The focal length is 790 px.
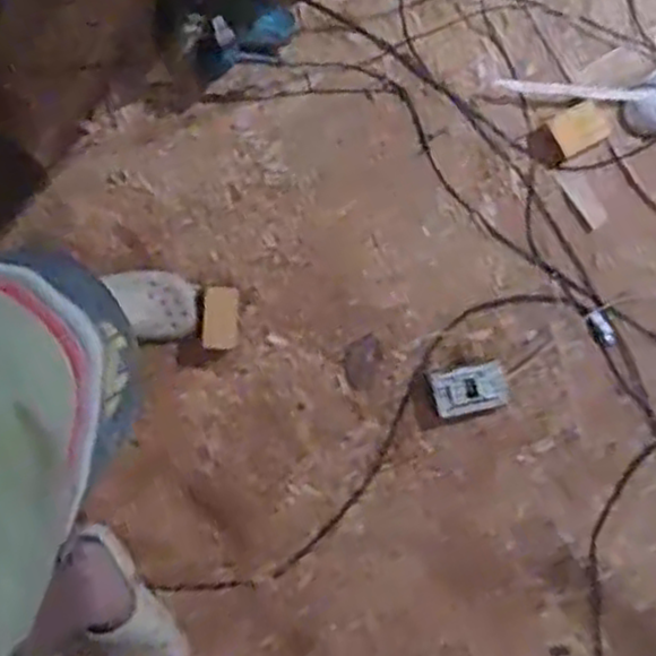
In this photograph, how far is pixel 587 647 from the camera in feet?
4.603

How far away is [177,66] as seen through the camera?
1312 millimetres

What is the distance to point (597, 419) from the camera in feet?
4.559

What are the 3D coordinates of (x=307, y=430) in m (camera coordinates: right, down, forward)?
(-0.036, 0.151, 1.363)

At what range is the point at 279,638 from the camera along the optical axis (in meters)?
1.384

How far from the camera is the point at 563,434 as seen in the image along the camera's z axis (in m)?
1.382

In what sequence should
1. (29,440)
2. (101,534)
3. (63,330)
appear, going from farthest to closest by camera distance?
(101,534)
(63,330)
(29,440)

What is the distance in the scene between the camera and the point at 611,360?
1377 millimetres

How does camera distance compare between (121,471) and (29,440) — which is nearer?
(29,440)

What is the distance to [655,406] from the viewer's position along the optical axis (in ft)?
4.551

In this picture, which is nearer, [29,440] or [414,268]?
[29,440]

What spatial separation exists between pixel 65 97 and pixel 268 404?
0.613 meters

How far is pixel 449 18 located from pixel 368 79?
7.20 inches

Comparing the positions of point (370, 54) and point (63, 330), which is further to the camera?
point (370, 54)

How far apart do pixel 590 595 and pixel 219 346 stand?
0.719 meters

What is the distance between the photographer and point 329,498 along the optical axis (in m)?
1.378

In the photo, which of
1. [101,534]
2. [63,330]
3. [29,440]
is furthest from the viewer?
[101,534]

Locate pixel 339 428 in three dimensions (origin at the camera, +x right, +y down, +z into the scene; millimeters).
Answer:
(17, 148, 1368)

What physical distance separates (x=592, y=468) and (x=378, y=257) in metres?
0.488

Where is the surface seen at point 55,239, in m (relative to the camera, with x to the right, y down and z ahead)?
(-0.444, -0.150, 1.284)

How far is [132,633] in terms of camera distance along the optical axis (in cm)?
136.3

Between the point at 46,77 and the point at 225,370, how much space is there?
0.571 m

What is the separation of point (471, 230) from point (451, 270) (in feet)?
0.254
